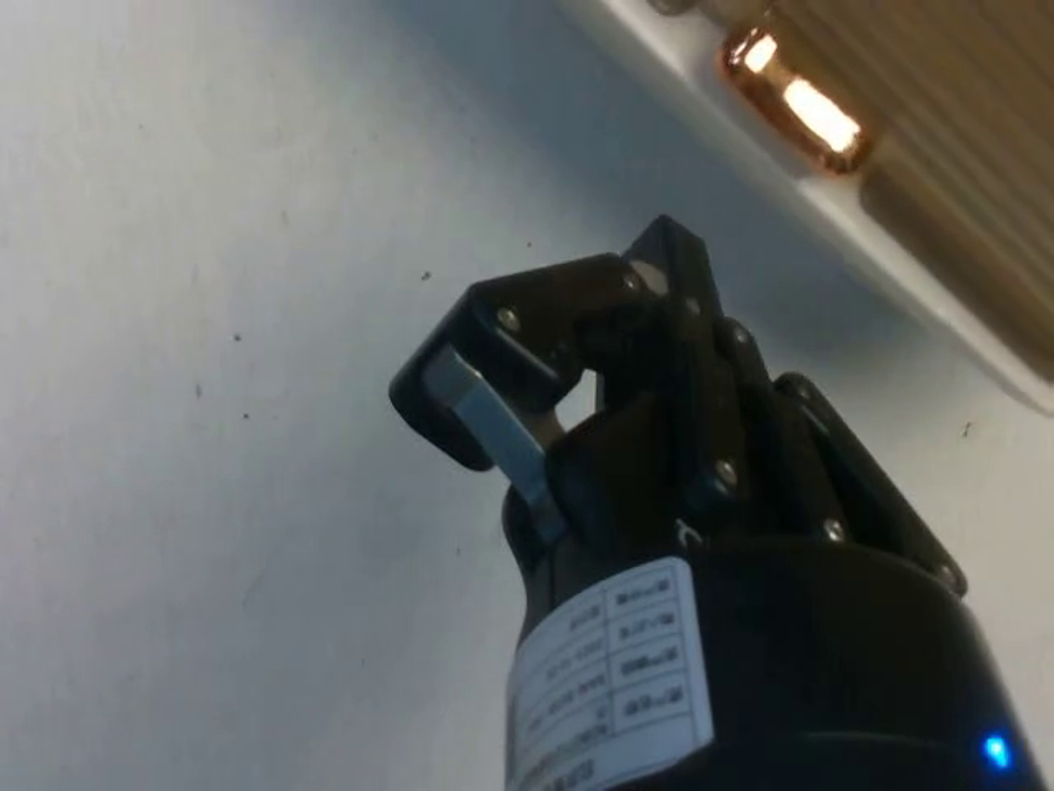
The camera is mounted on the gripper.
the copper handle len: 0.045 m.
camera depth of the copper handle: 0.240 m.
